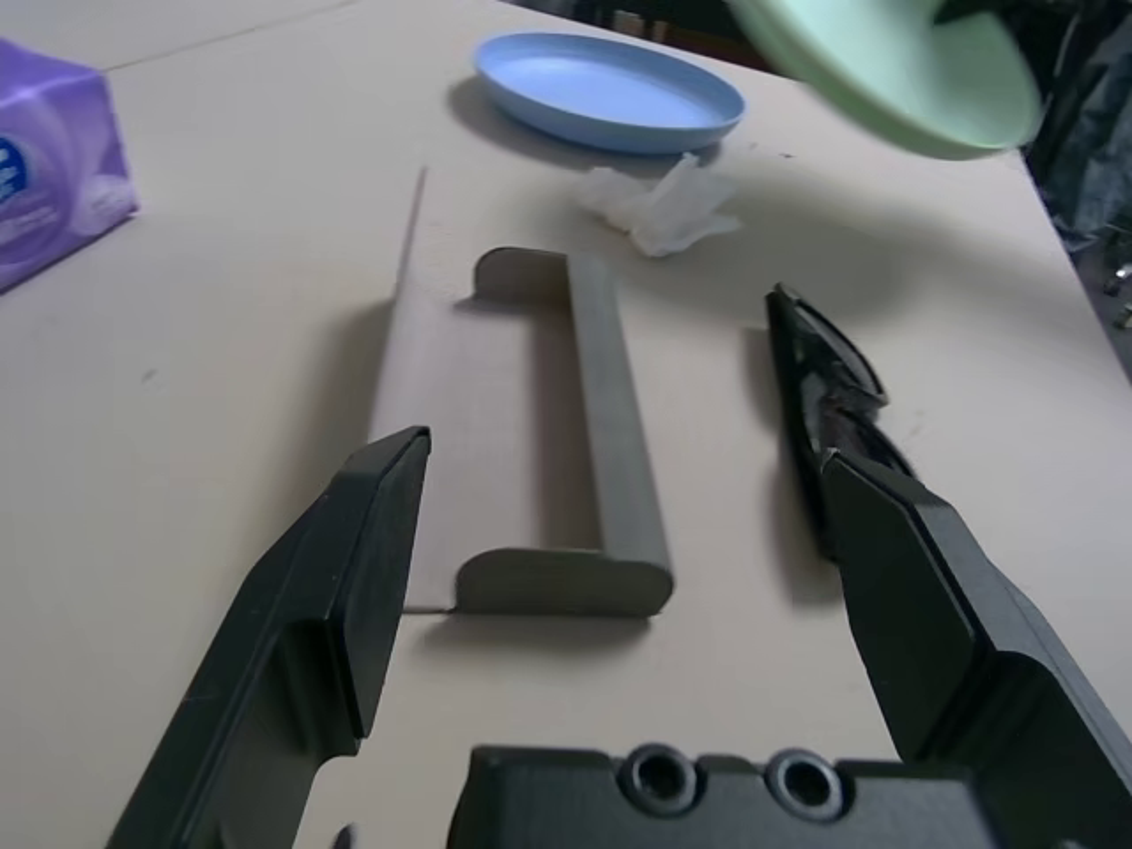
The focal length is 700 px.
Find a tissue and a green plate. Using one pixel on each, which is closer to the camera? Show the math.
Tissue: pixel (669, 216), depth ≈ 33.9 cm
Green plate: pixel (948, 92), depth ≈ 37.9 cm
Comparison: 33.9 < 37.9
Closer to the camera: tissue
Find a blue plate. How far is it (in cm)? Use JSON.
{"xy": [598, 92], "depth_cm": 50.9}
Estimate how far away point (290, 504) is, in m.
0.204
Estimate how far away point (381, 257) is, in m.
0.309
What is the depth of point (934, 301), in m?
0.371
